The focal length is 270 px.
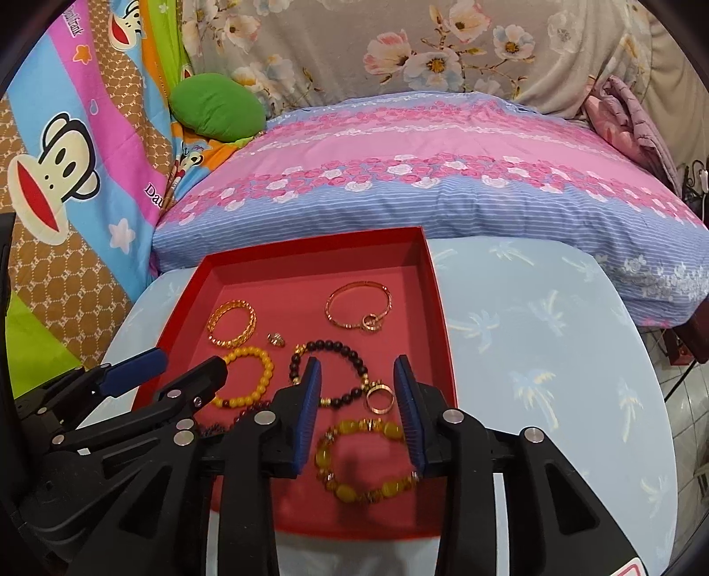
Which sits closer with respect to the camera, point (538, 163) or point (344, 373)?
point (344, 373)

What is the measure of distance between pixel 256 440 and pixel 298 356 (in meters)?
0.160

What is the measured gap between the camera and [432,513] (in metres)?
0.127

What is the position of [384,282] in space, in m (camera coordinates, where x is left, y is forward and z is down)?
(-0.028, 0.270, -0.016)

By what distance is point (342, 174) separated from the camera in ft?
1.292

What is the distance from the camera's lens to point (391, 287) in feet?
0.867

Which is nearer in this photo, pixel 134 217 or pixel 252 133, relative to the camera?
pixel 134 217

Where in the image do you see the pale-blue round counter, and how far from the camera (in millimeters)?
(554, 346), 186 millimeters

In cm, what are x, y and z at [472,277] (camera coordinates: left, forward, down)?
(-11.5, 25.5, -2.1)

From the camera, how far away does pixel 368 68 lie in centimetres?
73.7

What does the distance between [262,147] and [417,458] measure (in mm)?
751

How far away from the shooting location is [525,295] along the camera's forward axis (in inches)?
8.95

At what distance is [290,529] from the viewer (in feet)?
0.428

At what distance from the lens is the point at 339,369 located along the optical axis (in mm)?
214

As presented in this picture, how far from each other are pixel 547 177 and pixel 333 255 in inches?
14.24

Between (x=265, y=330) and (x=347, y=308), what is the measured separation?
82 mm

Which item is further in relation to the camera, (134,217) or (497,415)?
(134,217)

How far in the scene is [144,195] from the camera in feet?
1.259
